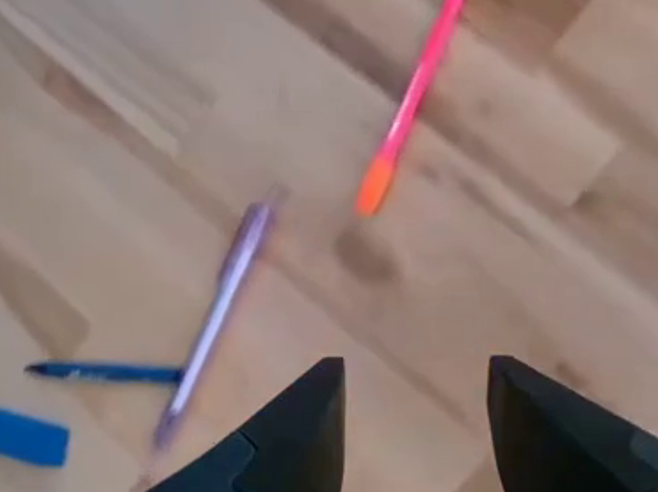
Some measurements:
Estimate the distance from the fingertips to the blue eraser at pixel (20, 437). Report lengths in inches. Close to 11.1 inches.
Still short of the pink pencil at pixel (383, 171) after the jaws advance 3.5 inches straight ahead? Yes.
